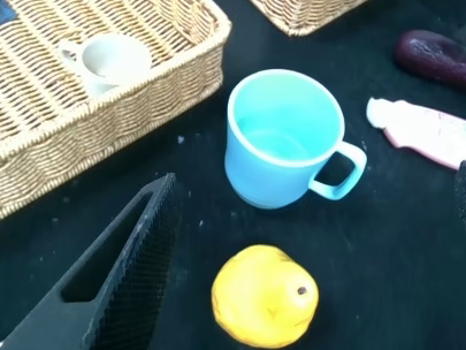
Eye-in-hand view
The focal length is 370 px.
[request] narrower than 16 cm, the yellow pear-like fruit at pixel column 265, row 288?
[A] Yes
[B] No
[reply] [A] Yes
[request] For the yellow pear-like fruit at pixel column 265, row 288 and the light blue mug at pixel column 285, row 115, which is farther from the camera?
[A] the yellow pear-like fruit
[B] the light blue mug
[reply] [B] the light blue mug
